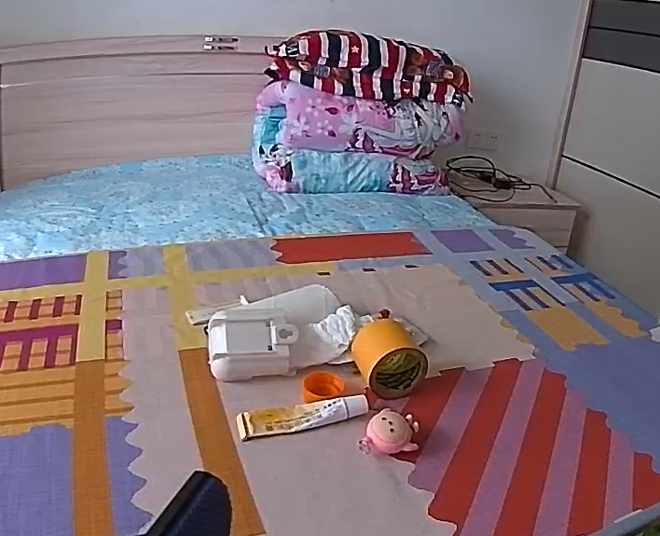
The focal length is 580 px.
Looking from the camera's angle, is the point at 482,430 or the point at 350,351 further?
the point at 350,351

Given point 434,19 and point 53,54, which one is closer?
point 53,54

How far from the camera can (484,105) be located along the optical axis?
2331mm

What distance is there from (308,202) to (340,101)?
1.106 ft

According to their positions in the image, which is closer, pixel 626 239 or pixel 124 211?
pixel 124 211

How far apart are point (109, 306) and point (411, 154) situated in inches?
58.51

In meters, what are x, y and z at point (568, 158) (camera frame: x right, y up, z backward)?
(1.087, 0.528, -2.472)

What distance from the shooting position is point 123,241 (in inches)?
52.82

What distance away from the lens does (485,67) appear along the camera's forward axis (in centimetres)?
226.0

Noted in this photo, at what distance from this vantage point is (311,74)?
1693 millimetres

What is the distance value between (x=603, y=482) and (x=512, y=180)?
6.935ft

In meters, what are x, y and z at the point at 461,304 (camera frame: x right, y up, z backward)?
(0.133, -0.037, -0.568)

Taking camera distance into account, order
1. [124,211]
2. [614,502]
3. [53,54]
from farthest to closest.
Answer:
[53,54]
[124,211]
[614,502]

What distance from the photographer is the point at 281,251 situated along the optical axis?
65.1cm

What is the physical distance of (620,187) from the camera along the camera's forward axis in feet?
7.100

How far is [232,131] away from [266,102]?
216 mm

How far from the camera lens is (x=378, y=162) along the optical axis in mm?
1836

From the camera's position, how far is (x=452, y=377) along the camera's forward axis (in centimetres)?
45.3

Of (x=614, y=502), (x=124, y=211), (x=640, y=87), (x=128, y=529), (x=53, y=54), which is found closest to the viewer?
(x=128, y=529)

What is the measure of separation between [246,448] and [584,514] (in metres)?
0.226

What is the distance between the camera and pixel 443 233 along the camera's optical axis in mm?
734

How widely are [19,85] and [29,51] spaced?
0.401 ft

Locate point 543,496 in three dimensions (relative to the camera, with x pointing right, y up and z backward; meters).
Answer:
(0.135, -0.149, -0.332)
